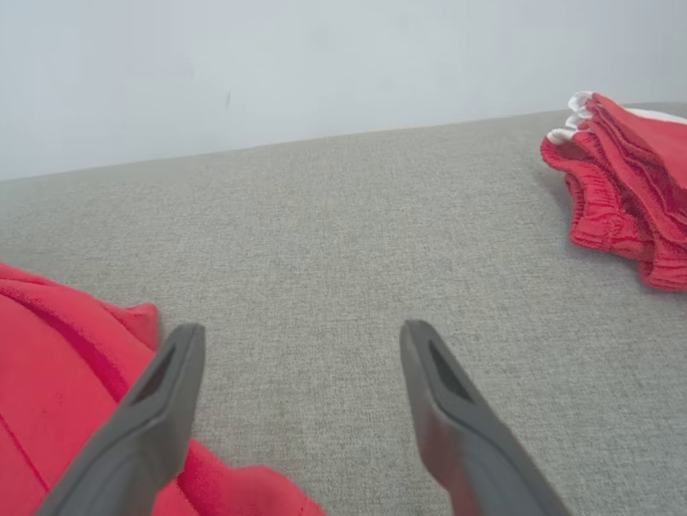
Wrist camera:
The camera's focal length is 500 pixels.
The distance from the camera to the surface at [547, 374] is 19.7 centimeters.
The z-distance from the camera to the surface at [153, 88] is 57.4 centimeters.
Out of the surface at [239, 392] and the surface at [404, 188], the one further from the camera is the surface at [404, 188].
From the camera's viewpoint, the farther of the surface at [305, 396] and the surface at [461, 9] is the surface at [461, 9].
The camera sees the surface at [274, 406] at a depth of 19.6 centimeters.
